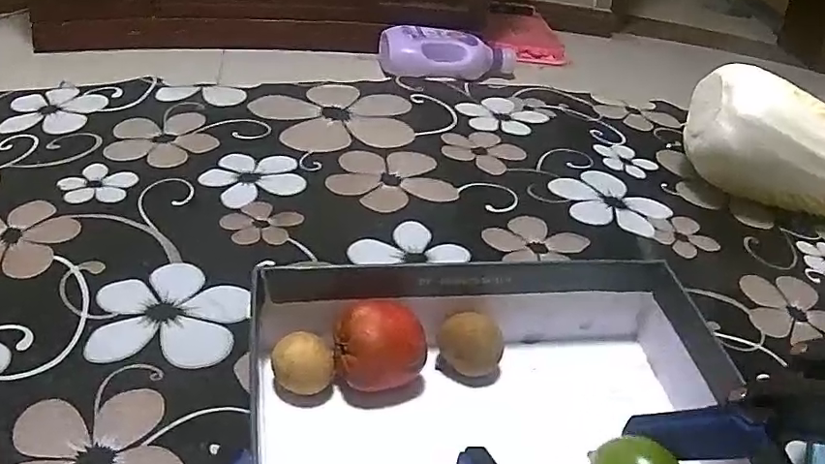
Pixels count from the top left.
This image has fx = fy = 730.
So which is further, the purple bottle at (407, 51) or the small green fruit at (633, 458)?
The purple bottle
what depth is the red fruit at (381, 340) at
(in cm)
~25.8 cm
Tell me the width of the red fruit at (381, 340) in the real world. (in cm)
~3.3 cm
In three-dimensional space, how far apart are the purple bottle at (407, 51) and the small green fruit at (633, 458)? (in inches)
~58.8 in
